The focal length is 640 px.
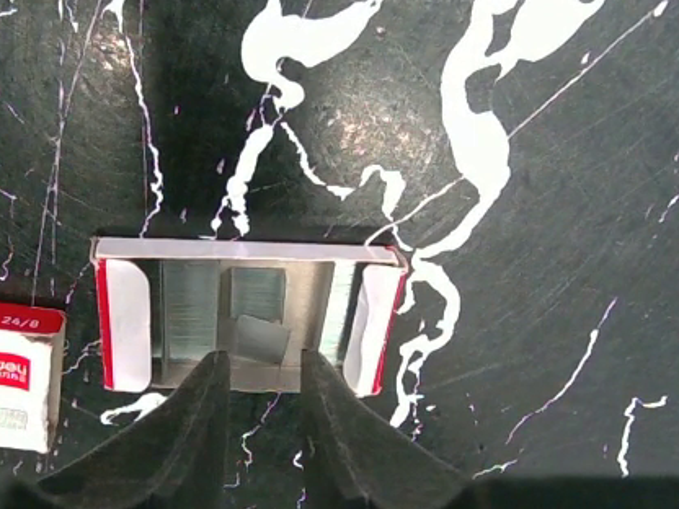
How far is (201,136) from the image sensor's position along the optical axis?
0.131m

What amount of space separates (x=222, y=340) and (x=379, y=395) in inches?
1.96

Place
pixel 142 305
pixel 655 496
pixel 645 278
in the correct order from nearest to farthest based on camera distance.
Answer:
pixel 655 496, pixel 142 305, pixel 645 278

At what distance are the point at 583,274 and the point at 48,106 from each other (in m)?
0.129

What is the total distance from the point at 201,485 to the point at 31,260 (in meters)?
0.071

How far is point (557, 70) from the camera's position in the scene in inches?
5.34

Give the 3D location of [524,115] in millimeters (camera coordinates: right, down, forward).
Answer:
(38, -29, 140)

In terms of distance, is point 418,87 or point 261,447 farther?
point 261,447

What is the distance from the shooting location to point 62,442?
0.558 feet

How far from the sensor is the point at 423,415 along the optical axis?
18.3 centimetres

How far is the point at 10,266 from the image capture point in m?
0.140

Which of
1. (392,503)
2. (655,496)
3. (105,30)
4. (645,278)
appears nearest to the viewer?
(655,496)

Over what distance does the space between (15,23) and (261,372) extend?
3.74 inches

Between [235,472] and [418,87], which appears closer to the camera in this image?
[418,87]

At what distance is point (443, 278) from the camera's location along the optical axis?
0.159m

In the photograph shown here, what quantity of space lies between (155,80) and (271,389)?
8.1cm

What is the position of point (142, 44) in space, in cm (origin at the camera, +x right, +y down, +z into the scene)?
(-3.8, -4.0, 12.0)

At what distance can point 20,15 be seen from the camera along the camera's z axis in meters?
0.114

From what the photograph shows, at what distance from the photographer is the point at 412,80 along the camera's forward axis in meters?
0.132

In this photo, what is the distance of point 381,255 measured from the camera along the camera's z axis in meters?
0.146

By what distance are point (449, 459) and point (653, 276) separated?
77 mm

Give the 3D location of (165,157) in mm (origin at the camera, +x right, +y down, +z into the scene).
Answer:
(-37, -20, 132)

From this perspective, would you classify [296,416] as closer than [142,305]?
No
